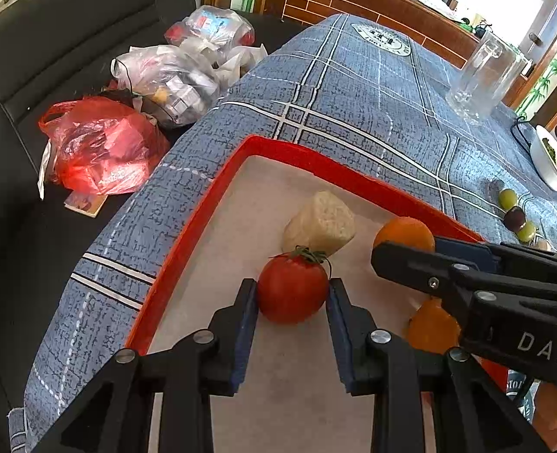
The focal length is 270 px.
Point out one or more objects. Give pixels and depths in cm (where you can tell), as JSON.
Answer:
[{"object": "red bag", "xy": [101, 146], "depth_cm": 41.2}, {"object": "red-rimmed tray", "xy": [201, 218], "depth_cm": 12.2}, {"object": "red tomato", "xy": [291, 288], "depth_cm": 10.4}, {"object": "white bowl", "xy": [555, 159]}, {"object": "beige cylindrical chunk", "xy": [320, 228], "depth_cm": 12.0}, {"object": "glass jug", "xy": [482, 80]}]

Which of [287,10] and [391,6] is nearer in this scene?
[391,6]

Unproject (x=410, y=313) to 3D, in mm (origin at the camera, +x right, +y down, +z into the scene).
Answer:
(79, 53, 140)

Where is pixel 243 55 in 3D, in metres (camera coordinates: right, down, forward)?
(-0.111, -0.509, 0.675)

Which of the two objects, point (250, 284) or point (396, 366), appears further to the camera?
point (250, 284)

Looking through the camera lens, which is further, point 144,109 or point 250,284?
point 144,109

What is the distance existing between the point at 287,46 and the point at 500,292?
1.144 feet

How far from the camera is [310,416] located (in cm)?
10.4

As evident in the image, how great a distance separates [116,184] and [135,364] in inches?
19.91

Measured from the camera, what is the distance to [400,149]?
0.670ft

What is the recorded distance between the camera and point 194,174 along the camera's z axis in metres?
0.154

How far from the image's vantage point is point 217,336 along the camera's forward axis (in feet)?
0.259

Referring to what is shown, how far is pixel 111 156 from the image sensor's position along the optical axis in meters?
0.432

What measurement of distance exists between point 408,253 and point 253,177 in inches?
3.70

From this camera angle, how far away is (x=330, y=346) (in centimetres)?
12.4

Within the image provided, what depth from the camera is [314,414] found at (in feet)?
0.343

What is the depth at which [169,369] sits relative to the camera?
0.208ft

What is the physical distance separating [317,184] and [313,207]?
41 millimetres
